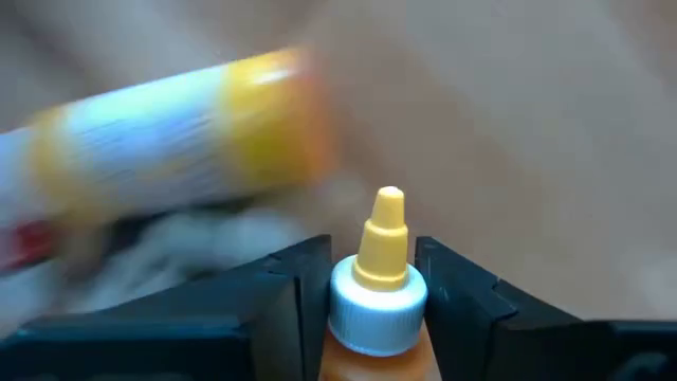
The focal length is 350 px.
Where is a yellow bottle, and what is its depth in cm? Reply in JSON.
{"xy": [377, 342], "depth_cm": 8.1}
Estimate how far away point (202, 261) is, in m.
0.119
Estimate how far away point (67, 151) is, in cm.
9.8
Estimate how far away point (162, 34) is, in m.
0.113
